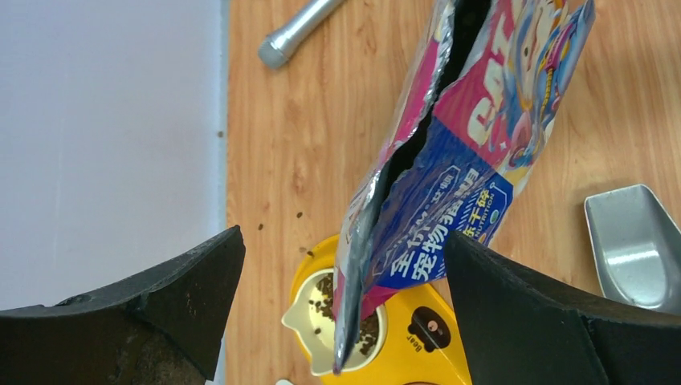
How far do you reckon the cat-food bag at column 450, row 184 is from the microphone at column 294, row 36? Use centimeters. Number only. 44.3
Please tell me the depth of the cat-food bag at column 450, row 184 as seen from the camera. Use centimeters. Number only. 18.6
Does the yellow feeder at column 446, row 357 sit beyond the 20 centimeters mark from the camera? Yes
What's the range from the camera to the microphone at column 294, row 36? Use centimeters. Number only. 53.2
